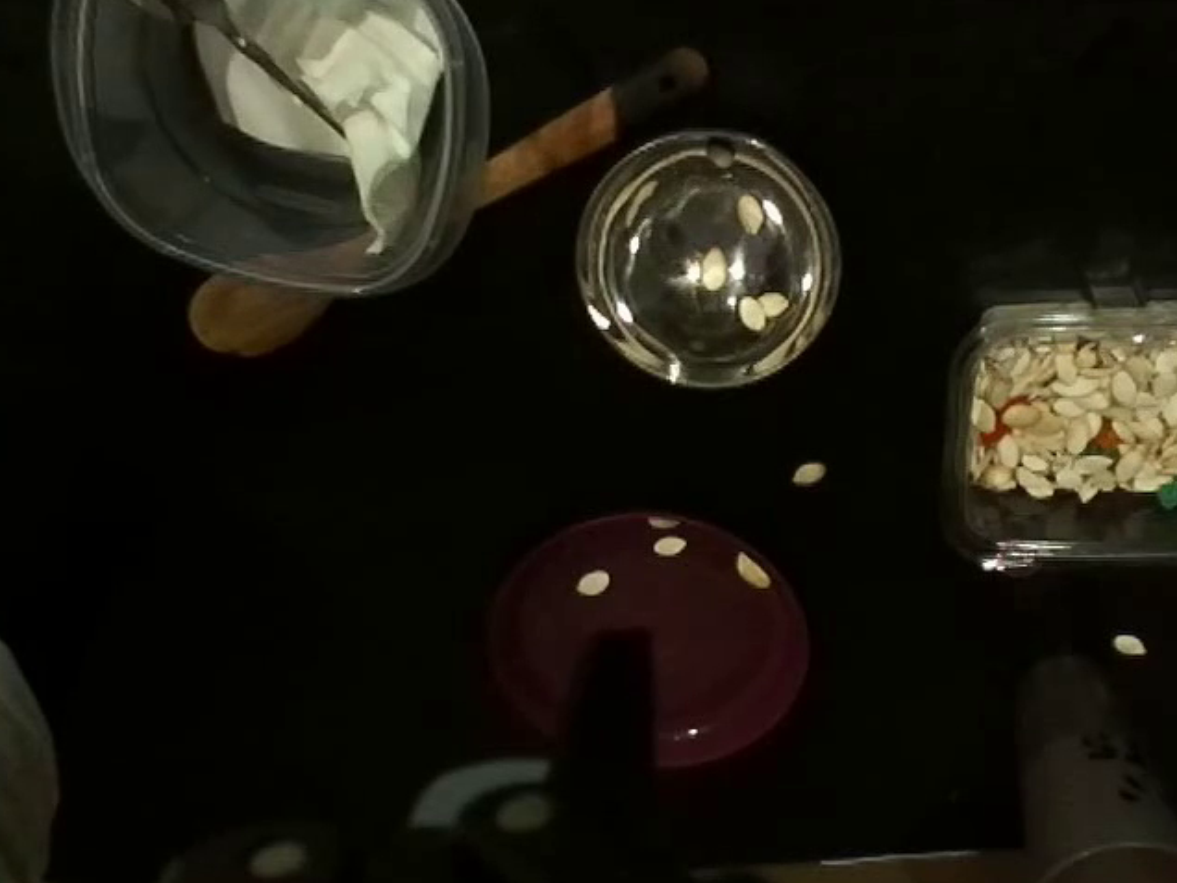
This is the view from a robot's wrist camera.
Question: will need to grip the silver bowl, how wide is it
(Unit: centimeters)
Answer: ~12.2 cm.

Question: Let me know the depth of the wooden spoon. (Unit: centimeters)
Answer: ~64.4 cm.

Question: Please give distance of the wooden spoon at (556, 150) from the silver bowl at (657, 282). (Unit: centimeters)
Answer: ~7.9 cm.

